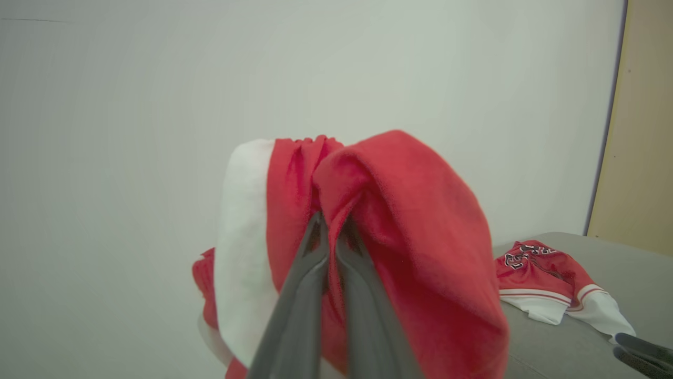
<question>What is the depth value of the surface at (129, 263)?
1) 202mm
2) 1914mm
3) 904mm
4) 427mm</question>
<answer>4</answer>
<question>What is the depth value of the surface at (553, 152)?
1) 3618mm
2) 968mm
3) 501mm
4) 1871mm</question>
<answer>2</answer>
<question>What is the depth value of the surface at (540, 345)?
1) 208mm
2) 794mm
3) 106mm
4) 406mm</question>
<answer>4</answer>
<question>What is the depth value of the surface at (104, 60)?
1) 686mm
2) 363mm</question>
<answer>2</answer>
